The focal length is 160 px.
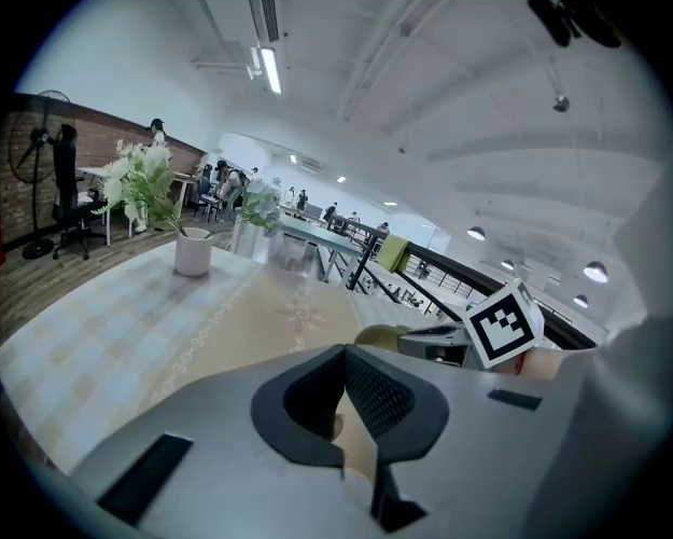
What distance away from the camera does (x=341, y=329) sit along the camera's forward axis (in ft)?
1.20

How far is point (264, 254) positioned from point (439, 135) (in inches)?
161.31

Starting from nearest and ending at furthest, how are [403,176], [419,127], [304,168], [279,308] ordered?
[279,308] → [419,127] → [403,176] → [304,168]

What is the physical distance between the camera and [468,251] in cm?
440.4

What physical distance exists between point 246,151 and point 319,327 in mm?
5385

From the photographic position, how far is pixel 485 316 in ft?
0.41

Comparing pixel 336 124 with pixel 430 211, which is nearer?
pixel 336 124

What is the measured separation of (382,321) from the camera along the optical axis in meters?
0.47

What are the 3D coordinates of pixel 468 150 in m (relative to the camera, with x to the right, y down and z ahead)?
(2.731, -2.466, 2.296)

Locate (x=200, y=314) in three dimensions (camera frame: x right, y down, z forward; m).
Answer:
(-0.234, 0.078, 0.229)

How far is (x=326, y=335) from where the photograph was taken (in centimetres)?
32.7

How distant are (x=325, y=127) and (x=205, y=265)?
4.18 m

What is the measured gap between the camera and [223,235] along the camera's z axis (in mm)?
2471

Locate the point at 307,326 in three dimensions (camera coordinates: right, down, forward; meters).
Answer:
(-0.062, 0.120, 0.332)

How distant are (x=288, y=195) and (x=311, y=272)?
10.056ft

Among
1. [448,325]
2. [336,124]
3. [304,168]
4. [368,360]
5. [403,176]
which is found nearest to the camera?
[368,360]

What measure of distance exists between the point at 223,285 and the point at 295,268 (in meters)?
2.17

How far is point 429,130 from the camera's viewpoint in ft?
7.88

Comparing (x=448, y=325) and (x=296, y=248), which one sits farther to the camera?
(x=296, y=248)

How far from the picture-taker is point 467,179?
3030 mm

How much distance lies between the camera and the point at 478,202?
3.45 m

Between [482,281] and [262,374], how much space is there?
0.82m

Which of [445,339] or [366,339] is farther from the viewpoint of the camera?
[366,339]
